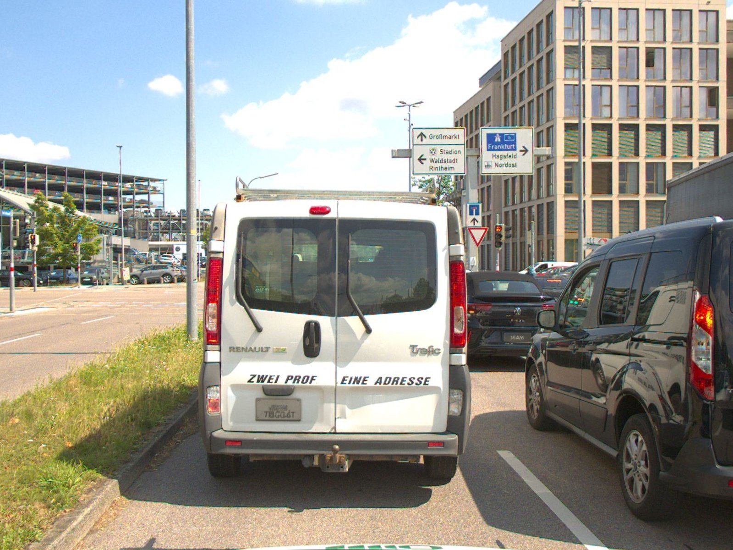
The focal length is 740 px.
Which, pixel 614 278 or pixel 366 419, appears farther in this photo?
pixel 614 278

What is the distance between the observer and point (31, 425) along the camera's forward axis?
21.3ft

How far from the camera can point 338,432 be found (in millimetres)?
4838

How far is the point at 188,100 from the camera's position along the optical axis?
12.8 meters

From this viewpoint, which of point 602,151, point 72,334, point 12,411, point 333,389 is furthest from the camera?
point 602,151

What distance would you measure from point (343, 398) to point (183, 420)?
9.08 feet

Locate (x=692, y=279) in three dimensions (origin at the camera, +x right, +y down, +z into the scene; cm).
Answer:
(190, 3, 438)

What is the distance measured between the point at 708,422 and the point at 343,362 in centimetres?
217

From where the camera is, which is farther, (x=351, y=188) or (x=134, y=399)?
(x=134, y=399)

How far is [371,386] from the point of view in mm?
4807

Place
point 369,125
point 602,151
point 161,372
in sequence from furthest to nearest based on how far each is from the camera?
point 602,151 → point 369,125 → point 161,372

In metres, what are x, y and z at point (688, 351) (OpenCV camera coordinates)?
(1.79, 0.41, 4.16)

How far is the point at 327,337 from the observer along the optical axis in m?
4.82

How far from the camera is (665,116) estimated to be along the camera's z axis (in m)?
72.4

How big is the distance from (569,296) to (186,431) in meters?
3.79

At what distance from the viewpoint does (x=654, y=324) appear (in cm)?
479

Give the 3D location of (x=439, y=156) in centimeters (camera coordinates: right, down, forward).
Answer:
(279, -434, 2860)

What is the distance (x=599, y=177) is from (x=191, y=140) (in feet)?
212

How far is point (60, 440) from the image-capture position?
5.83 metres

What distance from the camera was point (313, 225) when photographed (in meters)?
4.92

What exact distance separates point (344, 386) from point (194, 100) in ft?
30.4

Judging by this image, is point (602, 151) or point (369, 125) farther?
point (602, 151)

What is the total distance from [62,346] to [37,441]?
9.51 metres
